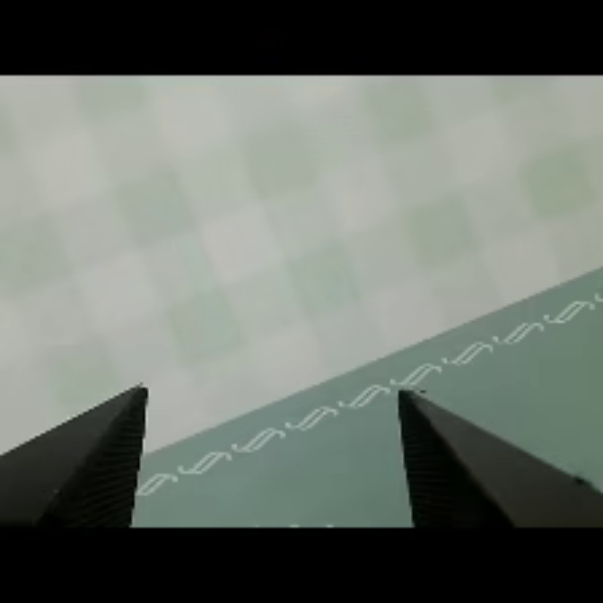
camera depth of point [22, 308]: 37 cm.
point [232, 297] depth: 38 cm.
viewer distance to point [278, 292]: 38 cm.
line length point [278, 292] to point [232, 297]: 3 cm.
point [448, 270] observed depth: 39 cm.
